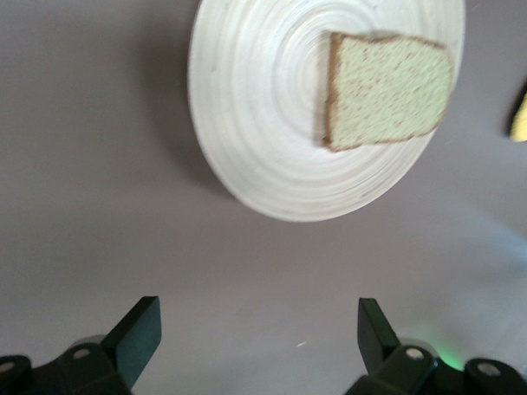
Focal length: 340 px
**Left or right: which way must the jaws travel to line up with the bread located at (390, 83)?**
right

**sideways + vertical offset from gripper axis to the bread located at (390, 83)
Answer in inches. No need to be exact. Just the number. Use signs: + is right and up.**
[+5, +6]

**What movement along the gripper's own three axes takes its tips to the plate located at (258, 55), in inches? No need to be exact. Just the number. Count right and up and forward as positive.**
[+0, +7, +6]

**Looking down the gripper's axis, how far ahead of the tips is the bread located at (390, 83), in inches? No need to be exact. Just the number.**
8

